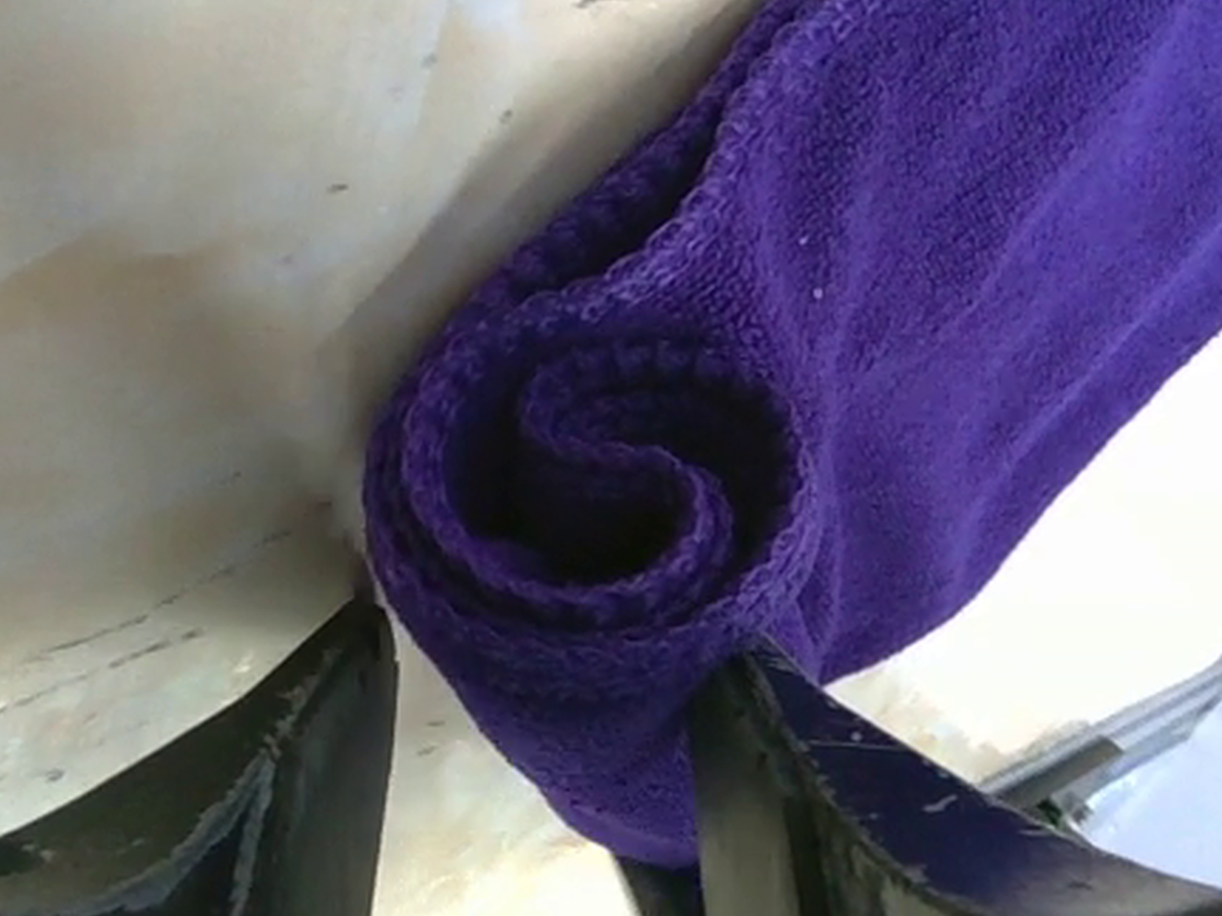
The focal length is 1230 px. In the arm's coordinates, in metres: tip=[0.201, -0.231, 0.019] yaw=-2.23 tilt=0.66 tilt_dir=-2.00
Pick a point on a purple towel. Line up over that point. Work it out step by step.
Purple towel: at (1118, 41)
Going straight down, the gripper lands at: (533, 627)
Offset right in the picture ≈ 0.095 m
Offset up in the picture ≈ 0.050 m
Picture right, in the arm's axes = (cos(yaw), sin(yaw)) = (cos(-2.23), sin(-2.23)) = (-0.612, -0.790)
Picture up, in the arm's axes = (-sin(yaw), cos(yaw)) = (0.790, -0.612)
Move = offset right × picture right + offset up × picture up = 0.095 × (-0.612, -0.790) + 0.050 × (0.790, -0.612) = (-0.019, -0.106) m
New position = tip + move = (0.201, -0.231) + (-0.019, -0.106) = (0.182, -0.337) m
Distance to move = √((-0.019)² + (-0.106)²) = 0.108 m
Lined up before the move (within 0.02 m)? 0.108 ≥ 0.02, so no
